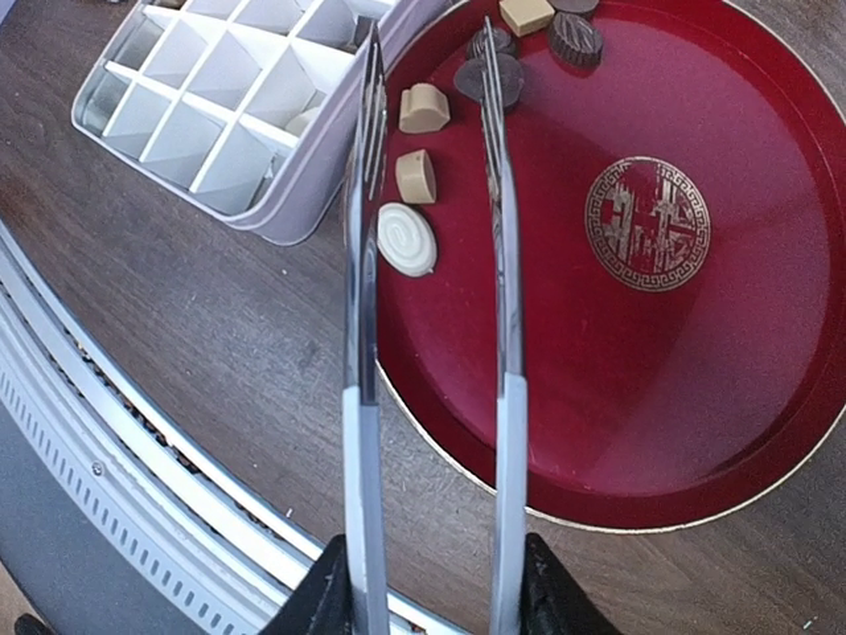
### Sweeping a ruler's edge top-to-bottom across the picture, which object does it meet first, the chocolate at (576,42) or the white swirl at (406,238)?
The chocolate.

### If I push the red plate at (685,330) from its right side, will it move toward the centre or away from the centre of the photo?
Toward the centre.

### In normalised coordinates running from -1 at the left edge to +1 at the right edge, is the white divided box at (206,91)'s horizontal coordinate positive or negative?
Negative.

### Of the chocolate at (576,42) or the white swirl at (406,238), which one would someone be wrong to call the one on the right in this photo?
The white swirl.

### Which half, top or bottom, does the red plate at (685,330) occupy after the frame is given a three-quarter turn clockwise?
Top.

